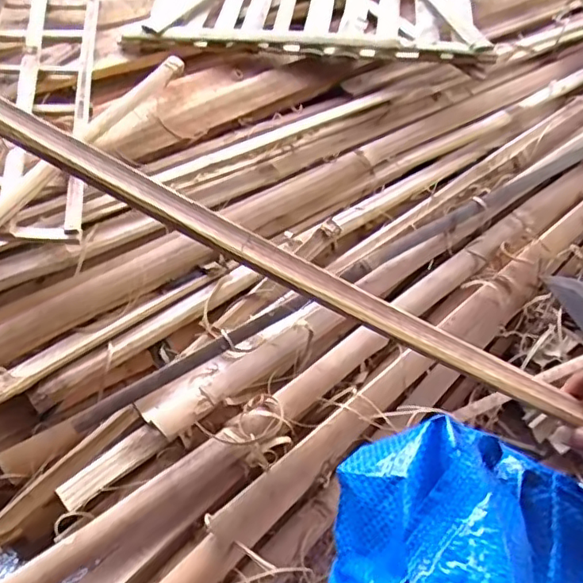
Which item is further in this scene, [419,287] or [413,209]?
[413,209]

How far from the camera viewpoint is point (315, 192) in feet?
2.307

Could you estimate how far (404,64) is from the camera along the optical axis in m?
0.782

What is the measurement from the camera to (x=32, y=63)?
72.4 centimetres

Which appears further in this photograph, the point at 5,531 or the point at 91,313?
the point at 91,313

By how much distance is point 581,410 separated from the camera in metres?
0.365

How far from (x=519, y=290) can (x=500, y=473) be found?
372 millimetres

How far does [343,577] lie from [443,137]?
1.970ft

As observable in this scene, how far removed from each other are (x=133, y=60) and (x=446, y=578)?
0.747 meters

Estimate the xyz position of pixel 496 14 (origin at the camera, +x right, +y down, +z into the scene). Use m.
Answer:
(0.306, -0.413, 0.919)

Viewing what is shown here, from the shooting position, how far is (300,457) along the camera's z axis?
555mm

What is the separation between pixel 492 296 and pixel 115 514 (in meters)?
0.455

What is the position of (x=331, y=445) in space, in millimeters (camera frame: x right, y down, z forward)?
(38, 147, 563)

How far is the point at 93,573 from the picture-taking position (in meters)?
0.493

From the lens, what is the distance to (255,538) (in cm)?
53.2

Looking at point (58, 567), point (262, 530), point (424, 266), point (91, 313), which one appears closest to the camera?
point (58, 567)

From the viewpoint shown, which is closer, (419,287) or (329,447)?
(329,447)

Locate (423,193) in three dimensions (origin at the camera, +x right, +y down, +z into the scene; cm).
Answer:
(16.4, -12.1, 75.5)

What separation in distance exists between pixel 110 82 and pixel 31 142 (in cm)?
57.1

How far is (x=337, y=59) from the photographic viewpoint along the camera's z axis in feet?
2.551

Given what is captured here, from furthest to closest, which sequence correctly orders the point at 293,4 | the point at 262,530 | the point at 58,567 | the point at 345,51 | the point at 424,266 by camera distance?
the point at 293,4
the point at 345,51
the point at 424,266
the point at 262,530
the point at 58,567

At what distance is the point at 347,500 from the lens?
364 mm

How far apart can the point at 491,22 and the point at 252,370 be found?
697mm
